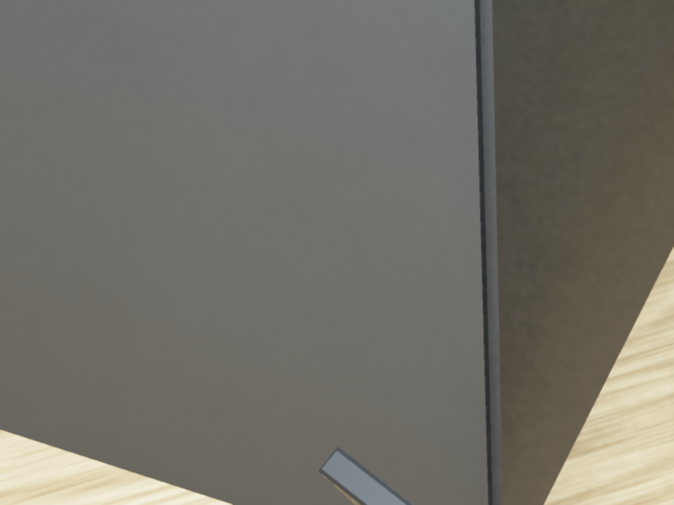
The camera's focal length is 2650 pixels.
Q: Tell me which of the point at (141, 497) and the point at (516, 142) sits nearer to the lens. Tell me briefly.
A: the point at (516, 142)
Q: From the camera's viewpoint, is the point at (371, 449) closer in than the point at (422, 39)? (Y/N)
A: N
Q: Where along the depth axis is the point at (364, 393), counting from the camera? Tell me briefly.
A: Approximately 825 millimetres.
Q: What's the z-distance of the point at (93, 367) from the camera? Tell me briefly.
A: Around 878 millimetres.
Q: depth from camera for the point at (532, 127)
Tell me briefly.
A: Approximately 757 millimetres.
